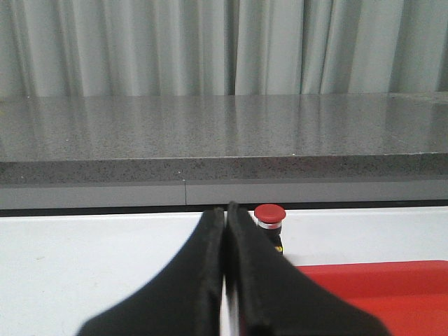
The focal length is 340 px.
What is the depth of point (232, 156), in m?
0.556
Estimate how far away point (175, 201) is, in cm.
58.5
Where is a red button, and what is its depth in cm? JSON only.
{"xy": [269, 213], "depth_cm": 41.3}
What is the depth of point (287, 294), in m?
0.068
